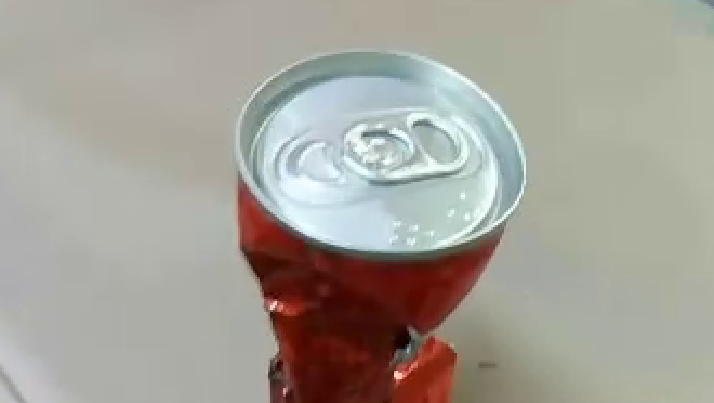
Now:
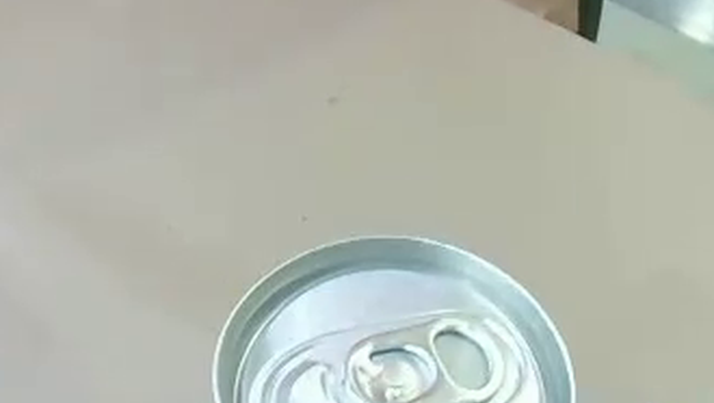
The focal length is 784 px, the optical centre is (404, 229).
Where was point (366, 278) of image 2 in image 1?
[356, 81]
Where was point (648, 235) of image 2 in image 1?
[584, 107]
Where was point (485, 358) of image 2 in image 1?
[453, 143]
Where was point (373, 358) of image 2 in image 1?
[364, 137]
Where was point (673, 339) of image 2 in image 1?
[606, 196]
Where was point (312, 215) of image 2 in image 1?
hidden
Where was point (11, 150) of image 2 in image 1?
out of view
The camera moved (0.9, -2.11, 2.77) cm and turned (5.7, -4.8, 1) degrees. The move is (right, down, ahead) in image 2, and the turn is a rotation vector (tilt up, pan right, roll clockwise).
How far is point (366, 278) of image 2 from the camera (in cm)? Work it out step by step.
Match in image 1: (356, 81)
Lens distortion: small
Corrected for the turn = (356, 81) rotated by (-5.7, 4.8, -1) degrees = (420, 161)
Disparity in y = 161 - 278 = -117 px
Pixels from centre = 161 - 229 = -68 px
Depth = (focal length * move down - pixels from centre * move ahead) / disparity = (784 * (-2.11) - (-68) * 2.77) / (-117) = (-1654.24 - (-188.36)) / (-117) = -1465.88 / (-117) = 12.5 cm
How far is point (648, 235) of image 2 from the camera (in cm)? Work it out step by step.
Match in image 1: (584, 107)
Lens distortion: too large to triangulate
Depth: about 26.2 cm
